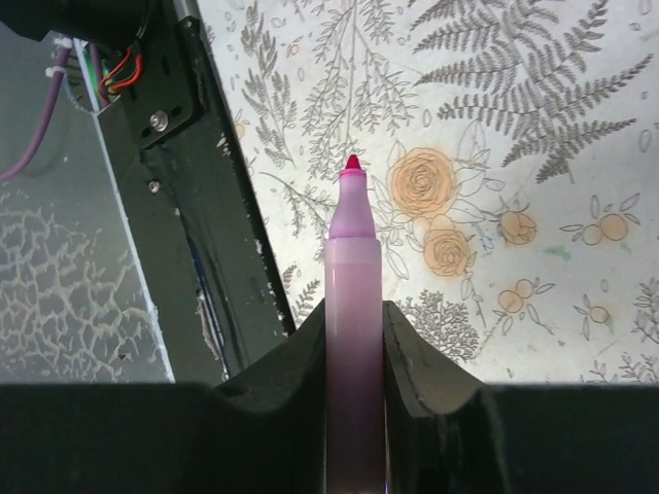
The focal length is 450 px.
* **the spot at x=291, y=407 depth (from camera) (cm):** 6.5
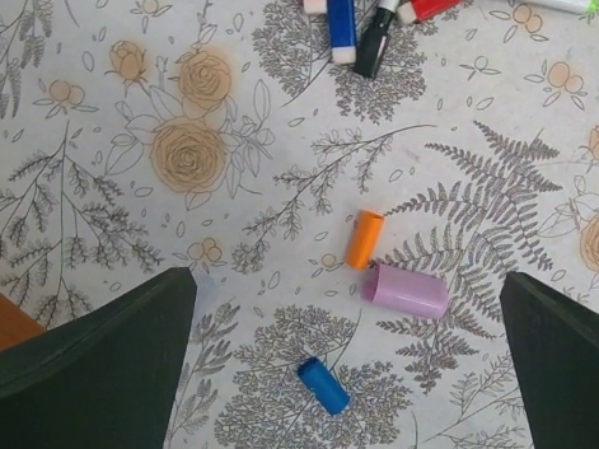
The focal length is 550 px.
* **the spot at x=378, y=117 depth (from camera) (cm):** 28.1
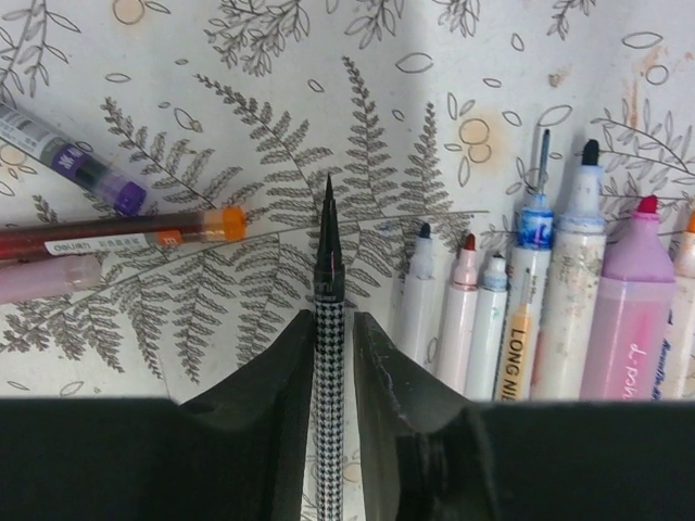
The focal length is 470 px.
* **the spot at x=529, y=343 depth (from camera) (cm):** 14.6
